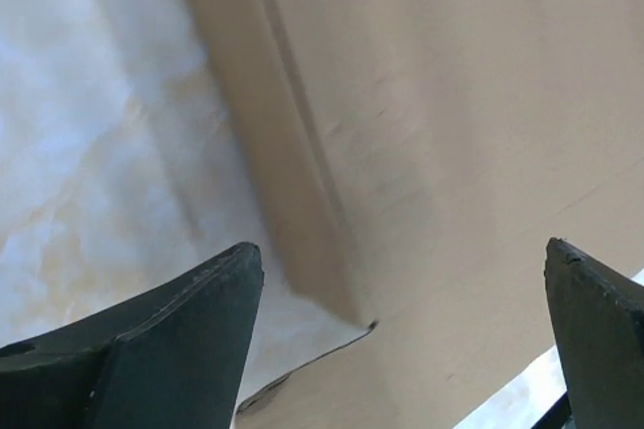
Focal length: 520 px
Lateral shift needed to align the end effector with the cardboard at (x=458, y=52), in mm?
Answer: 21 millimetres right
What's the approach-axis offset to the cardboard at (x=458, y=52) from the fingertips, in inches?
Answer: 3.3 inches
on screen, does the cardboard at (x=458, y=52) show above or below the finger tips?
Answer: above
